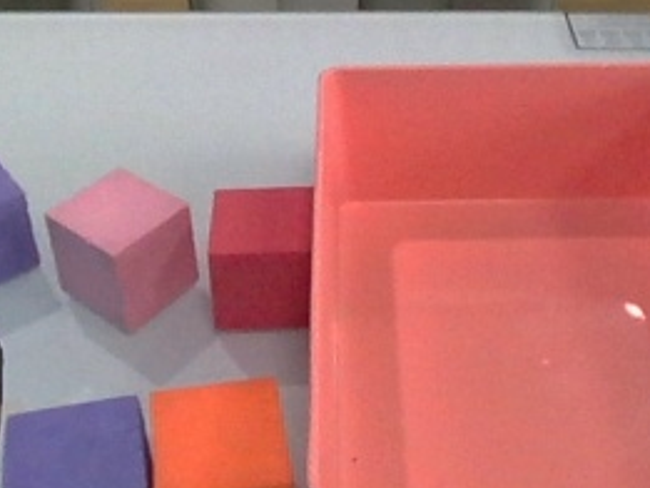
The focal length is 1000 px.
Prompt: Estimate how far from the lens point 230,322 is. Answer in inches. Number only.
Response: 22.9

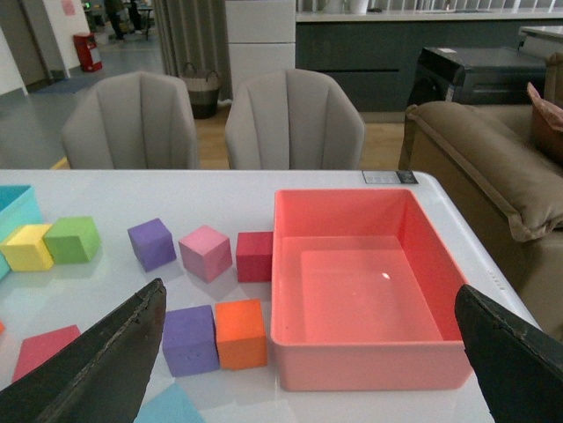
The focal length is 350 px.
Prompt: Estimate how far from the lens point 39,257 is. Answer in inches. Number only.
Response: 23.1

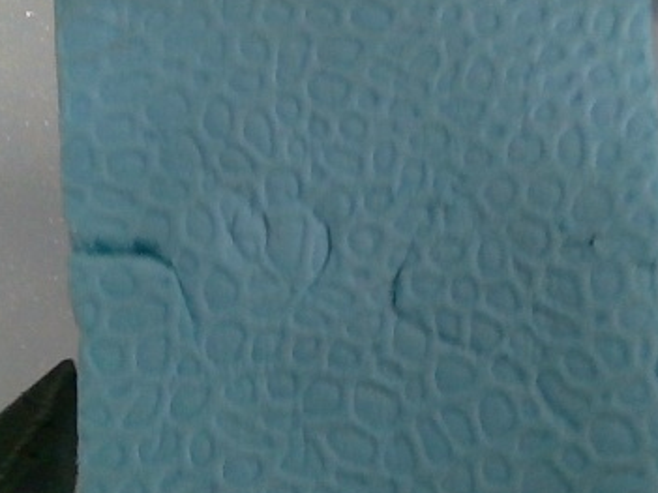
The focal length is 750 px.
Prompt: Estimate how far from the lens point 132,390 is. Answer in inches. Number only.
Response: 2.5

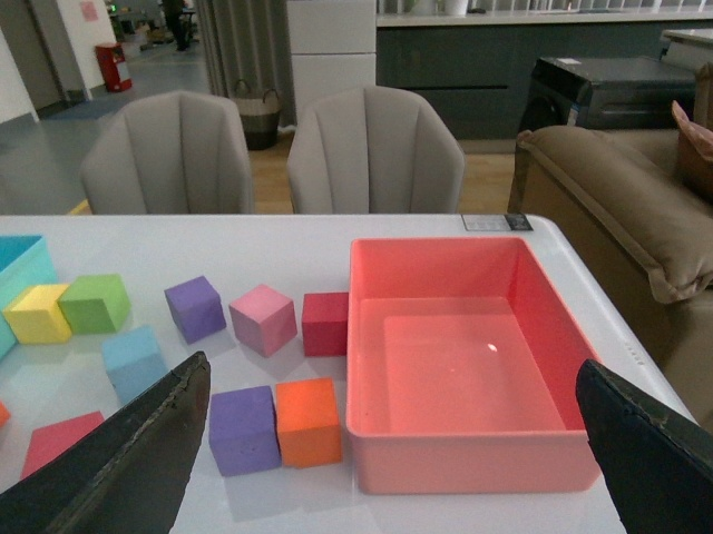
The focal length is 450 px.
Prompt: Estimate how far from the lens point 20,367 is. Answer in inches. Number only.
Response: 22.3

